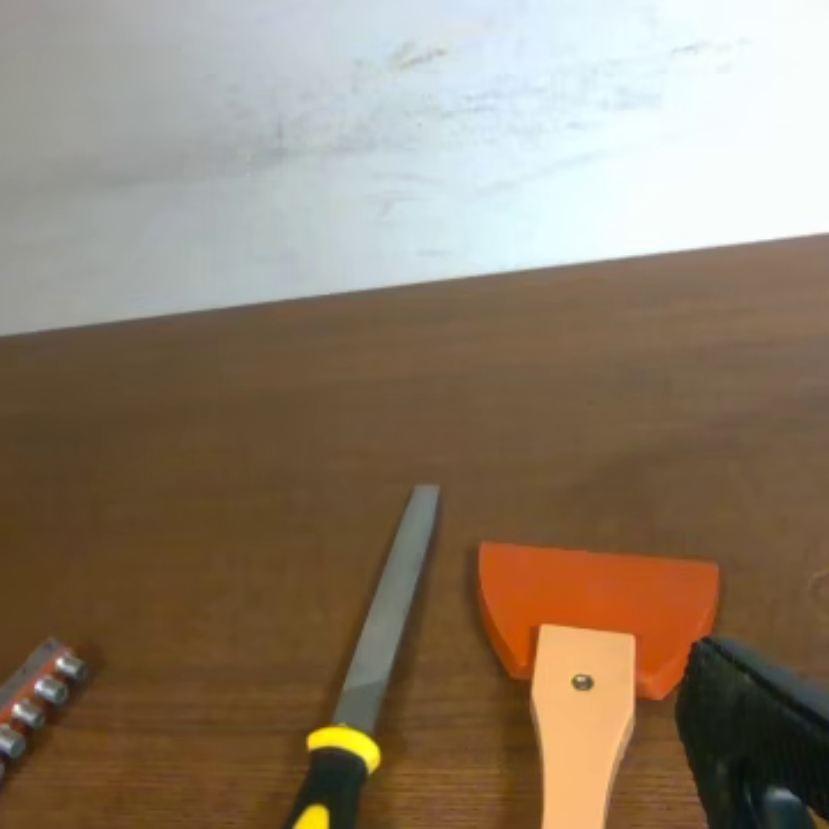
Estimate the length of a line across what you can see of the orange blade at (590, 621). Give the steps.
Real size ≈ 8.5 cm
Edge pixels: (481, 612), (708, 631)
Size in the image = sqrt((708 - 481)^2 + (631 - 612)^2) = 228 px
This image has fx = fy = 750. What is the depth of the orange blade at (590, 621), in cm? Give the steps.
Depth = focal length * real size / size in the image = 750 * 8.5 / 228 = 28.0 cm
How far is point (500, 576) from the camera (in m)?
0.323
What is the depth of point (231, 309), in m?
0.655
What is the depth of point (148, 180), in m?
0.607
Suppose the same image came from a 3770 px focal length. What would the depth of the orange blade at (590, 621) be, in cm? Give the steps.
Depth = focal length * real size / size in the image = 3770 * 8.5 / 228 = 140.5 cm
